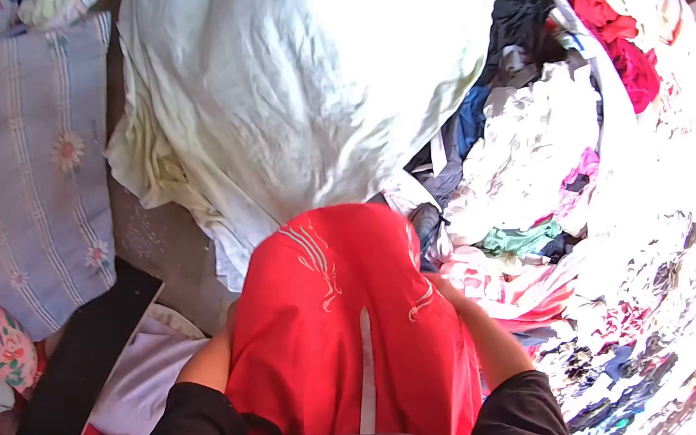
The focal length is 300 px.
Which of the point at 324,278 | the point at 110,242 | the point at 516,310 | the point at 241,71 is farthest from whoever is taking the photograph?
the point at 110,242

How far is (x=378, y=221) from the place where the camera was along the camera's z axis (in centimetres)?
67.9

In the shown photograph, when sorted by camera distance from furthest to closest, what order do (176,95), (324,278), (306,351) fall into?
(176,95), (324,278), (306,351)

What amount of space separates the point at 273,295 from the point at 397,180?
510 millimetres

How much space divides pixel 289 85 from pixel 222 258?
2.501 feet

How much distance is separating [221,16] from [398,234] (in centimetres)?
76.9

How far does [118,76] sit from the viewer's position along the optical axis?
83.6 centimetres

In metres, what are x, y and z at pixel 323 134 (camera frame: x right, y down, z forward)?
(-0.072, -0.256, 0.891)

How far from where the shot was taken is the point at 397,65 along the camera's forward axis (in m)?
0.71

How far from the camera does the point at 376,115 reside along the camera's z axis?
2.641 feet

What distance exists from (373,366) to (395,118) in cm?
64.5

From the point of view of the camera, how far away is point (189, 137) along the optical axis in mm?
916

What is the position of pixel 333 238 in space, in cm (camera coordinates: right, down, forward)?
(-3.8, 5.5, 78.3)

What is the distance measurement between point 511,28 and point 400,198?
2.105 ft

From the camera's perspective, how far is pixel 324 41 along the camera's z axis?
2.168ft

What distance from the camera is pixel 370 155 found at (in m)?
0.87

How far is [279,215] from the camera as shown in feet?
3.39

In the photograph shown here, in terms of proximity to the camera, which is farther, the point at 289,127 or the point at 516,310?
the point at 516,310

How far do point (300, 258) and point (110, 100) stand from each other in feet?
3.59

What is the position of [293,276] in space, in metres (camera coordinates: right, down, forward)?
(-0.115, 0.129, 0.626)

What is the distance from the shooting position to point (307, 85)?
78.2 cm

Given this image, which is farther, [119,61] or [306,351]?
[119,61]
